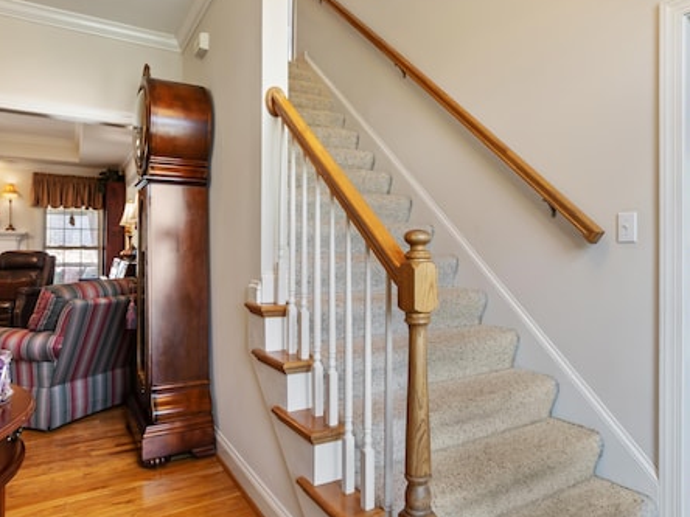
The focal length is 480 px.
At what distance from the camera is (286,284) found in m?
2.00

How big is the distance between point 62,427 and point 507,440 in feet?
9.69

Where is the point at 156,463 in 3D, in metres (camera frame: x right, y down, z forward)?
(-1.00, 1.10, 2.65)

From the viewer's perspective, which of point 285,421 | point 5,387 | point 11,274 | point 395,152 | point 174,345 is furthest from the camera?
point 11,274

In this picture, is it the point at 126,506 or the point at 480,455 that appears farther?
the point at 126,506

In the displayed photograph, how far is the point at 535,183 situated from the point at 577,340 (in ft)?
2.44

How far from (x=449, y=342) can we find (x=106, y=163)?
7.75 metres

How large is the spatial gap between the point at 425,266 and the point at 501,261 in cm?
148

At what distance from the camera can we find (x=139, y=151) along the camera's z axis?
3040 millimetres

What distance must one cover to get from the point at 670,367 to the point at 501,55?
1753 mm

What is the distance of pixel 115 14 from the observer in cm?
342

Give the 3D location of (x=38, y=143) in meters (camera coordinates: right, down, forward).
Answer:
(-4.64, -1.75, 7.72)

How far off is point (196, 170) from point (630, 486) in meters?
2.67

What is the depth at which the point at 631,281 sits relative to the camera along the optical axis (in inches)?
73.2

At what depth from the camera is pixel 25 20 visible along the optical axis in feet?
11.2

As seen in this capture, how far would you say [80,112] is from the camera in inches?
140

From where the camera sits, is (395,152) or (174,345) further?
(395,152)

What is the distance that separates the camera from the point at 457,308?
2464mm

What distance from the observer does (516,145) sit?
2.40 meters

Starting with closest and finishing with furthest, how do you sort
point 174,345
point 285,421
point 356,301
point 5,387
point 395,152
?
point 5,387 → point 285,421 → point 356,301 → point 174,345 → point 395,152

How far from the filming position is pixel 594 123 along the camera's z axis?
2014 mm

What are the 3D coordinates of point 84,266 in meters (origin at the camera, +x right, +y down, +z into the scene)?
(-4.47, 0.14, 8.71)
